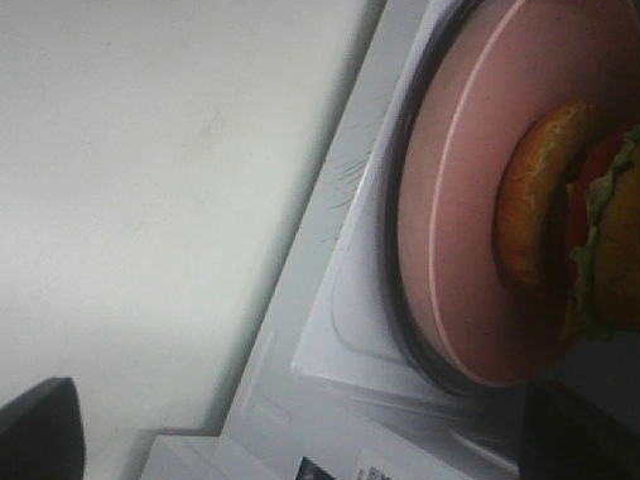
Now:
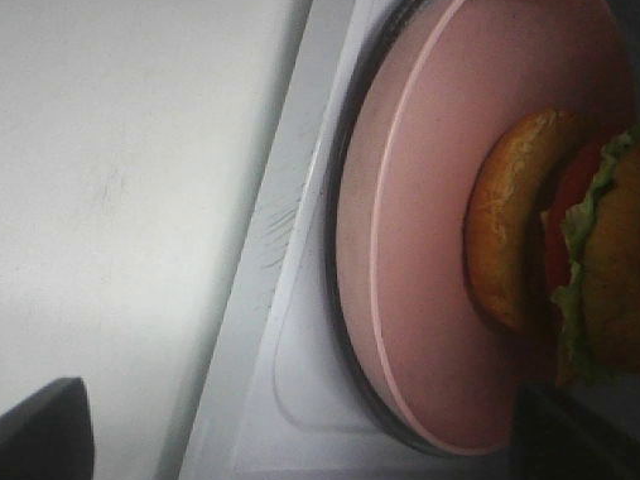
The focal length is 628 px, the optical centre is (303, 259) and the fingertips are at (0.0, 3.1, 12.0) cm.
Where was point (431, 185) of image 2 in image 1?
[476, 153]
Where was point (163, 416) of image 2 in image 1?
[227, 331]
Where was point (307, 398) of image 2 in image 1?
[356, 324]
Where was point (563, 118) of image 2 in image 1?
[591, 109]
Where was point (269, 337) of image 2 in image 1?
[333, 266]
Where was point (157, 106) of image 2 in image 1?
[256, 64]
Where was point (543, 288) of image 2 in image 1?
[562, 249]
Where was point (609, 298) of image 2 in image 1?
[617, 258]
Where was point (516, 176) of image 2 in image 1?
[549, 153]
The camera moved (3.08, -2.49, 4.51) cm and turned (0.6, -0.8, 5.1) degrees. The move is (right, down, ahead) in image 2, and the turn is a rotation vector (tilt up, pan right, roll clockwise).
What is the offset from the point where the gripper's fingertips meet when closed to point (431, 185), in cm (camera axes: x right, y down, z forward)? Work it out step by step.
Same point in image 1: (476, 153)
Lens distortion: small
Without the rotation = (476, 153) rotated by (-0.6, 0.8, -5.1) degrees = (475, 144)
Disparity in x = 475 - 431 = 44 px
Pixels from centre = 475 - 303 = 172 px
Depth = (focal length * move right - pixels from centre * move ahead) / disparity = (628 * 3.08 - 172 * 4.51) / 44 = (1934.24 - 775.72) / 44 = 1158.52 / 44 = 26.3 cm
Right of the camera = (x - centre x) * depth / focal length = (431 - 303) * 26.3 / 628 = 5.4 cm
Down from the camera = (y - centre y) * depth / focal length = (185 - 259) * 26.3 / 628 = -3.1 cm
From the fingertips = (right, down, depth) - fingertips = (5.4, -3.1, 26.3) - (0.0, 3.1, 12.0) = (5.4, -6.2, 14.3) cm
Between the fingers? no
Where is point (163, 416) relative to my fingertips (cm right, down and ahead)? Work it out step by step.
Same point in image 1: (227, 331)
Lens distortion: small
Without the rotation = (227, 331) rotated by (-0.6, 0.8, -5.1) degrees = (243, 344)
Disparity in x = 243 - 163 = 80 px
Pixels from centre = 243 - 303 = -60 px
Depth = (focal length * move right - pixels from centre * move ahead) / disparity = (628 * 3.08 - (-60) * 4.51) / 80 = (1934.24 - (-270.6)) / 80 = 2204.84 / 80 = 27.6 cm
Right of the camera = (x - centre x) * depth / focal length = (163 - 303) * 27.6 / 628 = -6.2 cm
Down from the camera = (y - centre y) * depth / focal length = (416 - 259) * 27.6 / 628 = 6.9 cm
From the fingertips = (right, down, depth) - fingertips = (-6.2, 6.9, 27.6) - (0.0, 3.1, 12.0) = (-6.2, 3.8, 15.6) cm
Between the fingers? no
